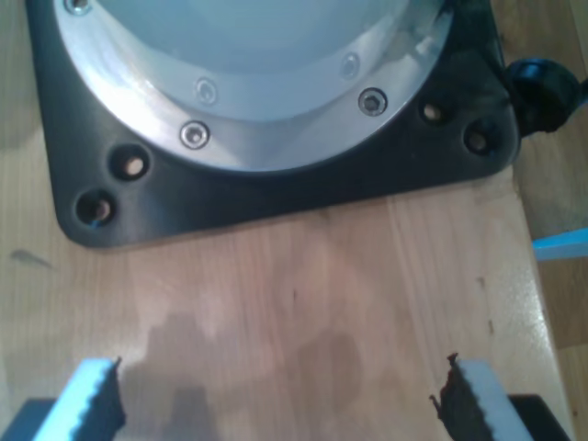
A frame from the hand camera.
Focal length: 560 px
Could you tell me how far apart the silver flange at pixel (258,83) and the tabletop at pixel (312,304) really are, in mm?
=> 86mm
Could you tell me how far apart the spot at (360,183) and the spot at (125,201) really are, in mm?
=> 74mm
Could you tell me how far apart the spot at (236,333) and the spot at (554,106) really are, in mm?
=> 127mm
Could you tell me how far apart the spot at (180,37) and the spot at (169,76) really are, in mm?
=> 27mm
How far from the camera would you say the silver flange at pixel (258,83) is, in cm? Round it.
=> 11cm
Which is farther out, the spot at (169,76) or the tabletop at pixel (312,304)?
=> the tabletop at pixel (312,304)
